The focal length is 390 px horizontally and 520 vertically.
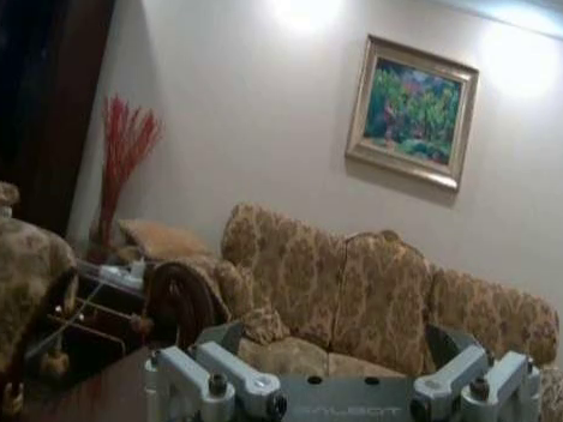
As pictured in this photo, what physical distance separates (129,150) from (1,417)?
1616mm

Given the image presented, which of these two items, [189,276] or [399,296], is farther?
[399,296]

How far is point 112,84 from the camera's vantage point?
2905mm

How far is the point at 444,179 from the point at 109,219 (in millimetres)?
2242

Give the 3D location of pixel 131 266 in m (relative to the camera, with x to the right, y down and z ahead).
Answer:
(-0.742, 0.208, 2.017)

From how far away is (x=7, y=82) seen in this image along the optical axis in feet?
8.275

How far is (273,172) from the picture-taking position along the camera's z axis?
2.736m

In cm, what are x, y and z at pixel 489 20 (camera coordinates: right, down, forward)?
(146.9, -101.0, 261.4)

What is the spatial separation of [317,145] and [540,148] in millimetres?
1542

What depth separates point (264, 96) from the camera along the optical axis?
277.3 centimetres

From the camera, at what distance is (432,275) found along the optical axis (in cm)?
232.1

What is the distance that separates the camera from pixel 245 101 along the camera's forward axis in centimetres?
278.8

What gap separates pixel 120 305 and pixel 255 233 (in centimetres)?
80.6

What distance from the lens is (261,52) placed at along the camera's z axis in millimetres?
2795

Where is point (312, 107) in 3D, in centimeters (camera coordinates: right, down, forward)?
(22.5, -54.9, 273.1)

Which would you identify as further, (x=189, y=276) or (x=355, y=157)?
(x=355, y=157)

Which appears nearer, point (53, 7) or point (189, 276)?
point (189, 276)

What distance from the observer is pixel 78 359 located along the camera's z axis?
6.288ft

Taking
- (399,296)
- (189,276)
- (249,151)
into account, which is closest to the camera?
(189,276)

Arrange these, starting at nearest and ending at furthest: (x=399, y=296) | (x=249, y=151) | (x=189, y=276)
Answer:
(x=189, y=276)
(x=399, y=296)
(x=249, y=151)

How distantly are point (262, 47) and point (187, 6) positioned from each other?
1.956 feet

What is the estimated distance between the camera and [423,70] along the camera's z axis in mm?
2627

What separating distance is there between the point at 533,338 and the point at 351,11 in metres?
1.984
